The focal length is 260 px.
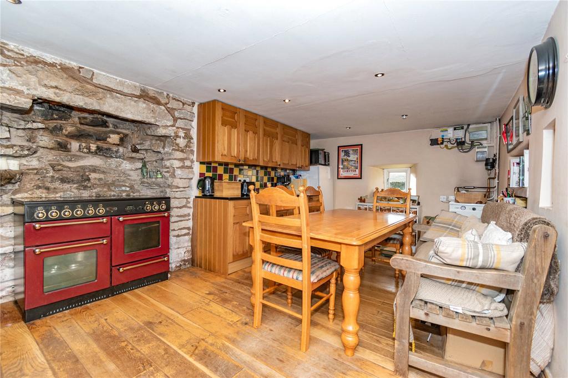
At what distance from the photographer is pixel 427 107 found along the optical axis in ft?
11.0

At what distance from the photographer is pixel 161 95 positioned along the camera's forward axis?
3.01m

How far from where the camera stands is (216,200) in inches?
124

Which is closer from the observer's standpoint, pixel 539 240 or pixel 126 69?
pixel 539 240

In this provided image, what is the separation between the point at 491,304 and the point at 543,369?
587 mm

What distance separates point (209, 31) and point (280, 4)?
0.57m

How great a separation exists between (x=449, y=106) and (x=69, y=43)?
3973mm

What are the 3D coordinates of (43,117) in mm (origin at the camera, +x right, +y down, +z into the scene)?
(-2293, -680, 2453)

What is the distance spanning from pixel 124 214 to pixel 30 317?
98cm

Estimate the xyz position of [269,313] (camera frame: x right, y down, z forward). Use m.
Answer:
(-0.12, 1.04, 2.13)

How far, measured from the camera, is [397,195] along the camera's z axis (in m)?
3.14

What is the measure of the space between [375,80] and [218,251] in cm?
256

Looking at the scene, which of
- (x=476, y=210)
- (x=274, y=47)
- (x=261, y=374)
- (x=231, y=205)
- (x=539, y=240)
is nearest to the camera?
(x=539, y=240)

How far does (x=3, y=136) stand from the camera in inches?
86.5

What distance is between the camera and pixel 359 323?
2008mm

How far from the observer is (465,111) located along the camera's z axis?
3453 millimetres

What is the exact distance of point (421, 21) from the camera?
5.44 feet

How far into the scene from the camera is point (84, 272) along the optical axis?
224 cm

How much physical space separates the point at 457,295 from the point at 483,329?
0.17 meters

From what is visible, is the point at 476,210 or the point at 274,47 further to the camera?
the point at 476,210

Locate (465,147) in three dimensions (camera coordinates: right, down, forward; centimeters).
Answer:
(294, -67, 416)

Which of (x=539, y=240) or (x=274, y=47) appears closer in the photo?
(x=539, y=240)

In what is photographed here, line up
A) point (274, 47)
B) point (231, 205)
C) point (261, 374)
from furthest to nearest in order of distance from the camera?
point (231, 205), point (274, 47), point (261, 374)
